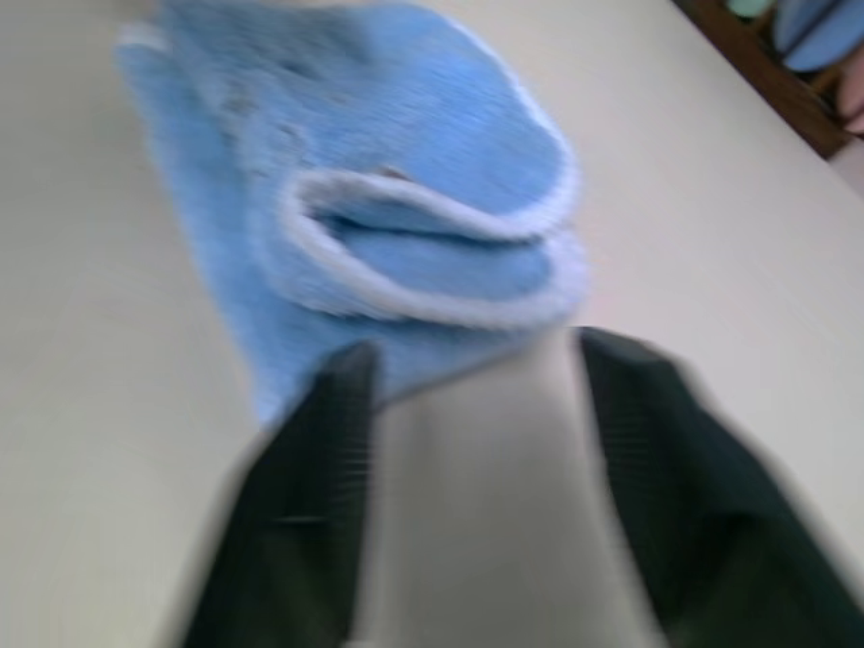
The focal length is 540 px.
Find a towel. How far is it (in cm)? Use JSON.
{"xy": [373, 188], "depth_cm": 13.0}
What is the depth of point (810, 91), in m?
0.41
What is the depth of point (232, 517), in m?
0.07
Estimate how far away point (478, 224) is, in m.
0.14
